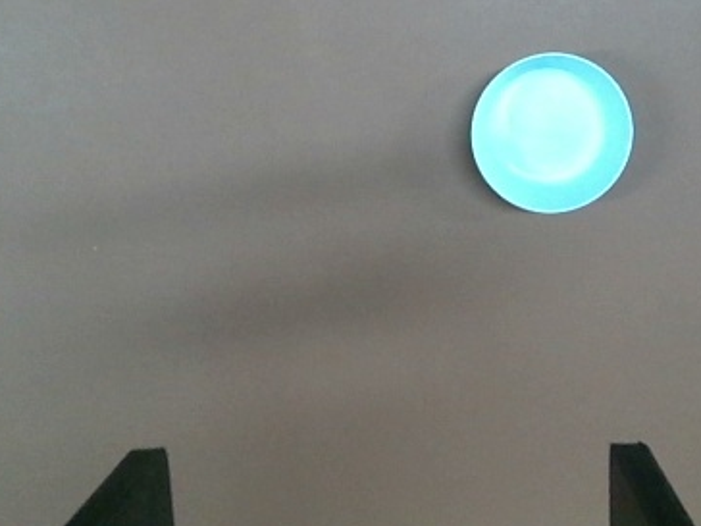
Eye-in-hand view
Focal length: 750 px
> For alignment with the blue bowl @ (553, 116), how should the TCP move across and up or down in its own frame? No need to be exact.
0.10 m to the right and 0.06 m up, then it's aligned.
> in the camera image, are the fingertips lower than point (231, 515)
No.
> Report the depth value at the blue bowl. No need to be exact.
0.58 m from the camera.
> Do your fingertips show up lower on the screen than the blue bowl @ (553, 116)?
Yes.
